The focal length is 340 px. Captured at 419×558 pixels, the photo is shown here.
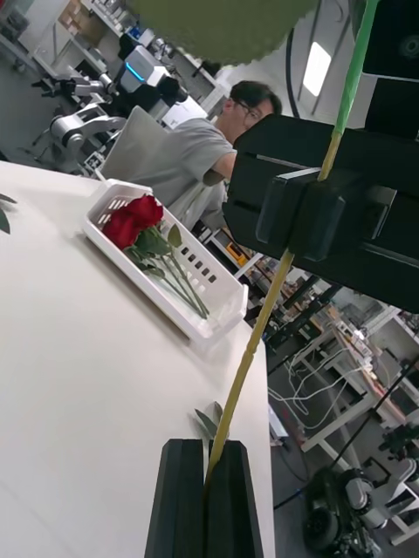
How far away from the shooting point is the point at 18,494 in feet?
0.836

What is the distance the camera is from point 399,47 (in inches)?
5.63

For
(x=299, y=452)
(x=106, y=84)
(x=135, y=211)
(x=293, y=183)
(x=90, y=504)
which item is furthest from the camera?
(x=299, y=452)

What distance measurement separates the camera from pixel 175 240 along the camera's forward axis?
0.838 metres

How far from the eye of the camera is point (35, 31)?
5.029m

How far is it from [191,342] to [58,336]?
31.3 cm

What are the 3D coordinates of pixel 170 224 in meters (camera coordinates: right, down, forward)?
(-0.094, -0.139, 0.868)

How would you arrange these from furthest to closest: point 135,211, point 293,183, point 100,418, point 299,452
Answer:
point 299,452 > point 135,211 > point 100,418 > point 293,183

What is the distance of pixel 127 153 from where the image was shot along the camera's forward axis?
4.645ft

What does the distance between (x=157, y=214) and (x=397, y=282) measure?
622 millimetres

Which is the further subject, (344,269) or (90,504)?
(90,504)

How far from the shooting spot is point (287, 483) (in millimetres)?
2100

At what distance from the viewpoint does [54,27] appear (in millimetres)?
5061

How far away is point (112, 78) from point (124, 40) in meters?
0.232

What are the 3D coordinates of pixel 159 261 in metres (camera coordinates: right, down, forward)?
(-0.113, -0.040, 0.800)

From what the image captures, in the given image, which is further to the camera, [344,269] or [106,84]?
[106,84]

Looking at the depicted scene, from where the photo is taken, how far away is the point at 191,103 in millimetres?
2956

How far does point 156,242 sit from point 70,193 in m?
0.233

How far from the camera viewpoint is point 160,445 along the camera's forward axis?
15.94 inches

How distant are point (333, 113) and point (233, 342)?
5.861 metres

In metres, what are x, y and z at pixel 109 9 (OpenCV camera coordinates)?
(-1.481, -4.090, 5.111)

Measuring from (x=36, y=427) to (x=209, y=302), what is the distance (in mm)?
605

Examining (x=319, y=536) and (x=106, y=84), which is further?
(x=106, y=84)
